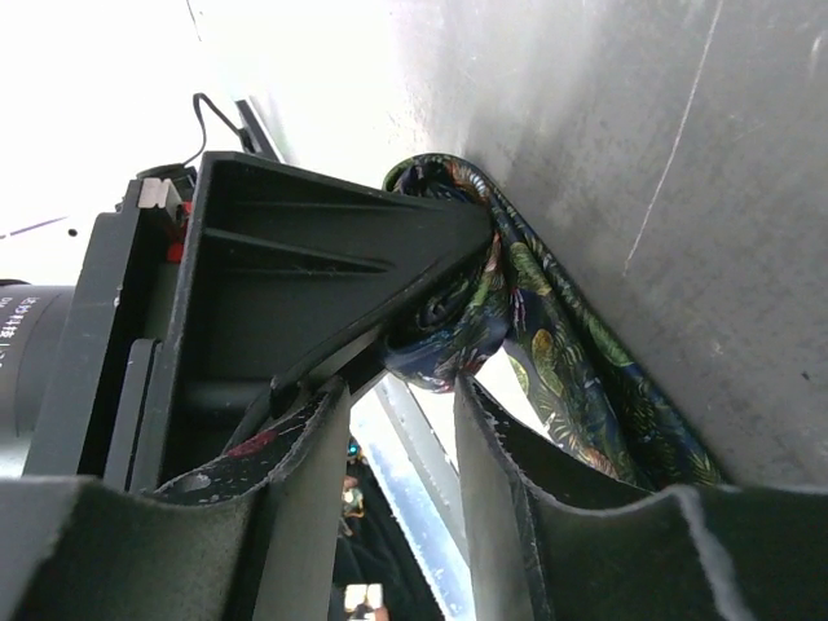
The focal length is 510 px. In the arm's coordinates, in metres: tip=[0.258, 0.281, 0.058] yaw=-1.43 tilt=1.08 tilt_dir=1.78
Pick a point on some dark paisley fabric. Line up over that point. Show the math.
Dark paisley fabric: pixel (599, 404)
Going straight down, the gripper lands at: (431, 369)
Offset right in the image ~ 0.038 m
Offset up in the image ~ 0.021 m (measured parallel to the ground, though from here the point appears below the landing spot)
Image right, in the arm's axes = (cos(yaw), sin(yaw)) = (cos(-1.43), sin(-1.43)) = (0.140, -0.990)
Image up, in the arm's axes = (-sin(yaw), cos(yaw)) = (0.990, 0.140)
Move = offset right * image right + offset up * image up = 0.038 * (0.140, -0.990) + 0.021 * (0.990, 0.140) = (0.026, -0.035) m
Goal = tip + move = (0.258, 0.281) + (0.026, -0.035) = (0.284, 0.246) m
Length of the move = sqrt(0.026**2 + (-0.035)**2) = 0.044 m
Lined up already (within 0.02 m)? 0.044 >= 0.02, so no
